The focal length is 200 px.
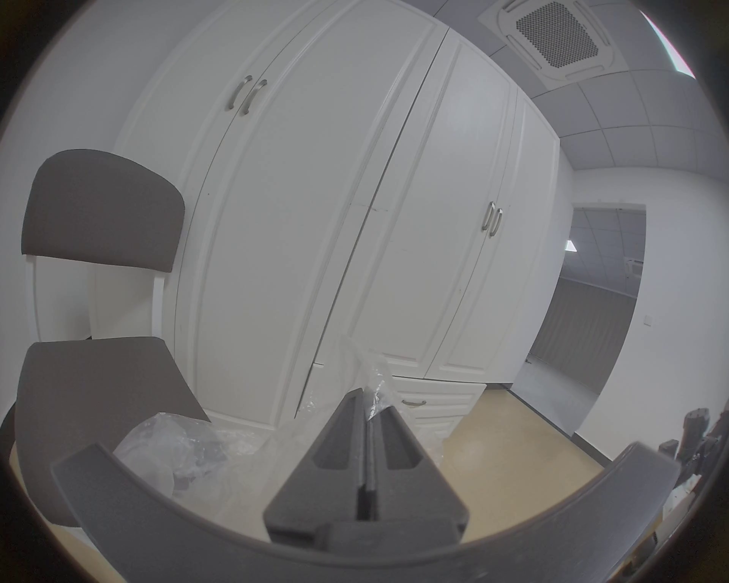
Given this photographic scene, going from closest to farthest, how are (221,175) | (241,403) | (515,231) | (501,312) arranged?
(221,175), (241,403), (515,231), (501,312)

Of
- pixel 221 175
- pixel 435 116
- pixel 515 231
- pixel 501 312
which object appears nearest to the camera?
pixel 221 175

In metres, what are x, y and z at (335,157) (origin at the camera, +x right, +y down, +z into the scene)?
(-0.069, -0.321, 0.407)

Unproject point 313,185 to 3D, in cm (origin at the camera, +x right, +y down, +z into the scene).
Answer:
(-11.8, -24.8, 41.3)

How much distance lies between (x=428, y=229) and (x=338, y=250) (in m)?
0.255

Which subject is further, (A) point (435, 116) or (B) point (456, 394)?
(B) point (456, 394)

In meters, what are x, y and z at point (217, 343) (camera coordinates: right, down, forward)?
(-0.393, 0.137, 0.440)

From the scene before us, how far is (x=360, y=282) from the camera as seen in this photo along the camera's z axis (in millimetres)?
504

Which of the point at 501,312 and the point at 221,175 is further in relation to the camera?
the point at 501,312

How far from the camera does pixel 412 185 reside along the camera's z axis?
0.472 meters

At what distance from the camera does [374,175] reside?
17.38 inches

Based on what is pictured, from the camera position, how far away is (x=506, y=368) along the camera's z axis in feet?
5.754

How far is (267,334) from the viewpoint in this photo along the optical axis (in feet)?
1.552

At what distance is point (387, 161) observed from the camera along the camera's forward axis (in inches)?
17.29

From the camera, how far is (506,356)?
168.3 cm

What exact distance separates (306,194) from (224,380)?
560 mm

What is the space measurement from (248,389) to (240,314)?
24.5 centimetres

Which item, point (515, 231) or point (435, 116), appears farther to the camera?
point (515, 231)

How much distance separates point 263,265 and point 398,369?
504mm

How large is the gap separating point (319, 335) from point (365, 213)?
33.8 cm

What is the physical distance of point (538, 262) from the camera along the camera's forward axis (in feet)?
2.238

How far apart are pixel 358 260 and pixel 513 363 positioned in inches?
90.35

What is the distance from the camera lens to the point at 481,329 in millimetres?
682
